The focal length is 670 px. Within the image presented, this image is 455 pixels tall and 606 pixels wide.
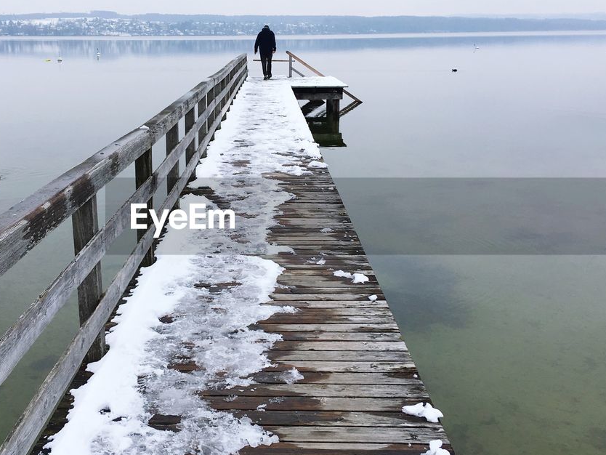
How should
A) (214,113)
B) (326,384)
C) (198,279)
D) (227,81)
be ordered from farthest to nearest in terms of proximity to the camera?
(227,81) → (214,113) → (198,279) → (326,384)

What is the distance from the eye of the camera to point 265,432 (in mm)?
3205

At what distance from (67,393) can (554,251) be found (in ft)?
31.5

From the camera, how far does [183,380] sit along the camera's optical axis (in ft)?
11.9

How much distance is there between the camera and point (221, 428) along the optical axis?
10.5 feet

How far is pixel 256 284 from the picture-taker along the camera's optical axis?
5114 mm

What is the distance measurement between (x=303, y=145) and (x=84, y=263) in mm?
7999

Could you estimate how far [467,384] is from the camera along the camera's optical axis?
23.9 feet

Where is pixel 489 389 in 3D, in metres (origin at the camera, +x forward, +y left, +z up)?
(7.16, -1.92, -1.67)

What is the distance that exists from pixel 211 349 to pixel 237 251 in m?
1.94

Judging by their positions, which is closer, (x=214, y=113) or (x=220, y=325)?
(x=220, y=325)

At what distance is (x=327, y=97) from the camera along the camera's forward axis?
22881 mm

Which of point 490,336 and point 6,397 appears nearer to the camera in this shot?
point 6,397

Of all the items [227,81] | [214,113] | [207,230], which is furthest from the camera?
[227,81]

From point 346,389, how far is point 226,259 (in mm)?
2227

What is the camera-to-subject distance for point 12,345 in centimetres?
234

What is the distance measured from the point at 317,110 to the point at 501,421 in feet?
80.8

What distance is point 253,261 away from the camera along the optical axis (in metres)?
5.63

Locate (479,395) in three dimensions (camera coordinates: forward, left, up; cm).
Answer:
(707, -180, -171)

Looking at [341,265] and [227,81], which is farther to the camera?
[227,81]

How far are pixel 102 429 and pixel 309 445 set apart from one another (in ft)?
3.23

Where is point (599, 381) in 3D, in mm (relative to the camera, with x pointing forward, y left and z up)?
(7253, -3046, -1587)

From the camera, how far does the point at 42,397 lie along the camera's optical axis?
276cm
